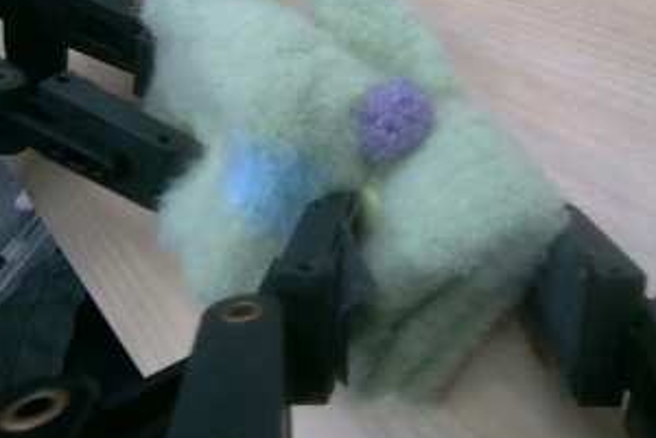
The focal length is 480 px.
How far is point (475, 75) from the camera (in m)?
0.139
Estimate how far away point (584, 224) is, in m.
0.084
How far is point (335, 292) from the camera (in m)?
0.074
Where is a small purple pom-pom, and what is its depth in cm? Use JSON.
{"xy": [394, 110], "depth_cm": 9.0}
